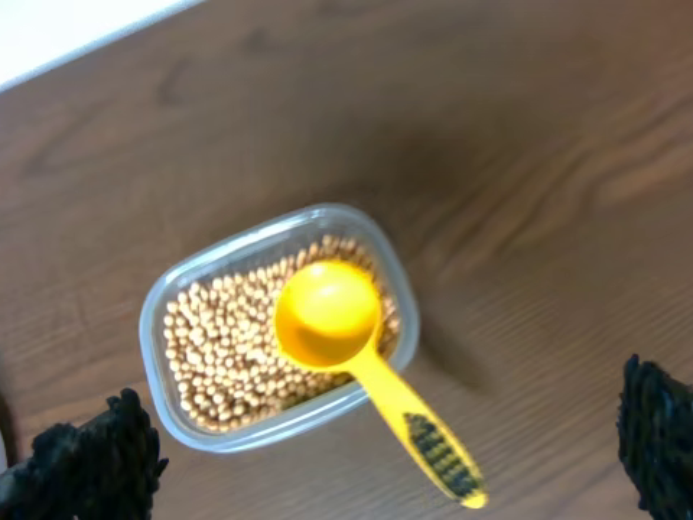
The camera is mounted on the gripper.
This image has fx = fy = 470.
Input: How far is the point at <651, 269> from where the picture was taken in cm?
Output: 31.1 centimeters
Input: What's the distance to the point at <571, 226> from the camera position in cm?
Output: 33.0 centimeters
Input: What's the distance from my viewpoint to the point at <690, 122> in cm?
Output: 33.8 centimeters
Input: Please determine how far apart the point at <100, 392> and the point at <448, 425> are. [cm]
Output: 25.6 centimeters
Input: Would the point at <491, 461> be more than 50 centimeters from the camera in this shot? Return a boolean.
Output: false
